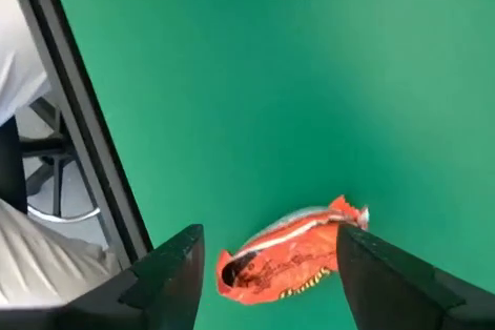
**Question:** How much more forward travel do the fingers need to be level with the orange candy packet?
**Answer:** 3.3 centimetres

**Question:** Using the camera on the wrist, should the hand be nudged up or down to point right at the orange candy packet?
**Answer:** down

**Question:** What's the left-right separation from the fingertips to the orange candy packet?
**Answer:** 1.0 centimetres to the right

